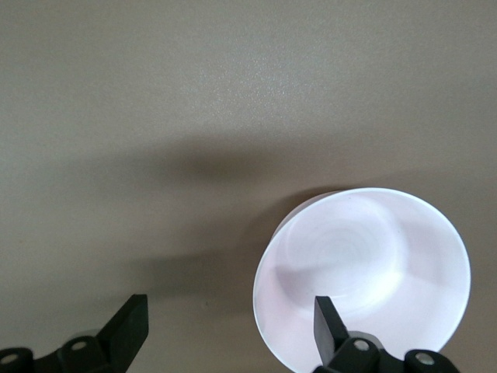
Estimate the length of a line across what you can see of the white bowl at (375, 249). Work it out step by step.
Physical size ≈ 12.1 cm
Edge pixels: (253, 292), (468, 260)
Apparent size = √((468 − 253)² + (292 − 260)²) = 217 px
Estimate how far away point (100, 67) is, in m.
0.18
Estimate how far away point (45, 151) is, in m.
0.19
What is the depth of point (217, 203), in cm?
19.9
